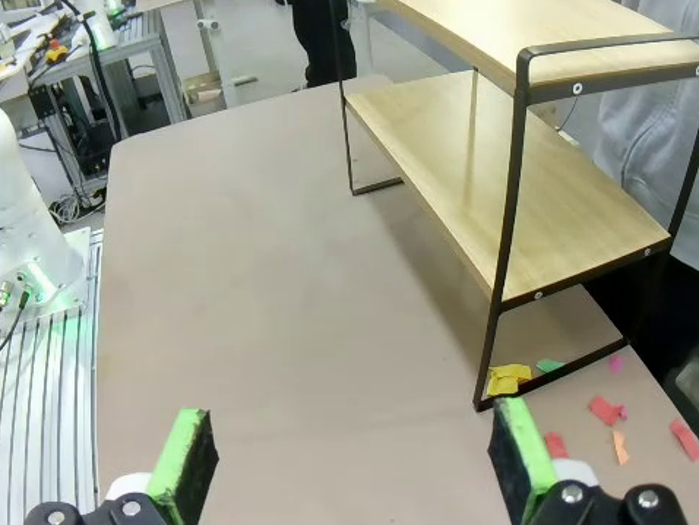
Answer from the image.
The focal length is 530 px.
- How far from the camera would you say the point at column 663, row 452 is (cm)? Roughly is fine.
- 44 centimeters
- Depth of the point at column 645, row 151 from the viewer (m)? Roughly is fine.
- 0.60 meters
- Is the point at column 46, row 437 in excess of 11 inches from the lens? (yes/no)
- yes
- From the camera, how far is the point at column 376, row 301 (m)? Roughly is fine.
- 0.63 meters
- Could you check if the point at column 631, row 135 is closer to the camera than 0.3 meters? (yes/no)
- no
